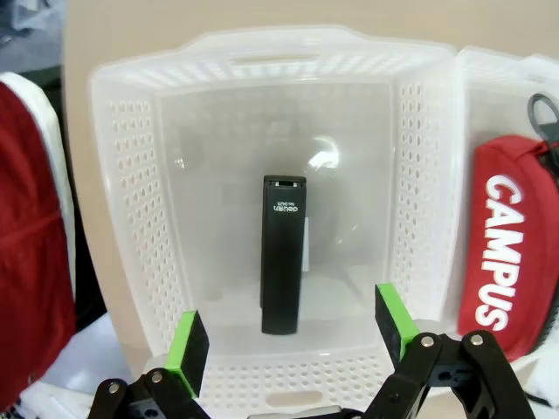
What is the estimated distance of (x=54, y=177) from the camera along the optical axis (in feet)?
0.894

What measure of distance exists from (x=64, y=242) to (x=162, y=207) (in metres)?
0.164

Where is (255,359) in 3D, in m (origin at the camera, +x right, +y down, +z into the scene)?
(-0.026, 0.147, 0.301)

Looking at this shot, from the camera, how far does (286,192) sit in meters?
0.209

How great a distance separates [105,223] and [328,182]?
0.640 feet

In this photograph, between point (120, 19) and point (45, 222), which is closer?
point (120, 19)

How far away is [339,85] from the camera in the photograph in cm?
21.9

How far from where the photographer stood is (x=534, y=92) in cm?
22.0

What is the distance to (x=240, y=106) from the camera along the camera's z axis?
0.731ft

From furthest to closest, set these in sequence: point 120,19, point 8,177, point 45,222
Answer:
point 45,222 → point 8,177 → point 120,19

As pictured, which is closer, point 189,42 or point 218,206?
point 189,42

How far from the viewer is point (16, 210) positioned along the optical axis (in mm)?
227

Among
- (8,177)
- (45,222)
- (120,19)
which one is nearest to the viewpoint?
(120,19)

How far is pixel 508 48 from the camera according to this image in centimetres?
20.9

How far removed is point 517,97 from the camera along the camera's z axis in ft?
0.736

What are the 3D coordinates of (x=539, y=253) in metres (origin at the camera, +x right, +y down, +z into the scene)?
(0.209, 0.031, 0.195)

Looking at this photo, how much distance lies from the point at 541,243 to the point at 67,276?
47.4 cm

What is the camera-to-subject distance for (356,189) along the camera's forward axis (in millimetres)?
249

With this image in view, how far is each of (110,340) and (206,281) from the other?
4.893 feet

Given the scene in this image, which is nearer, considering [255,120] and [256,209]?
[255,120]

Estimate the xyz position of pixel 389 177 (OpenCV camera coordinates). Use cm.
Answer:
(8.8, -3.0, 24.7)

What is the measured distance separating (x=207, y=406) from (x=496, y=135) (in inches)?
14.26

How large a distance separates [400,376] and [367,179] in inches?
7.32
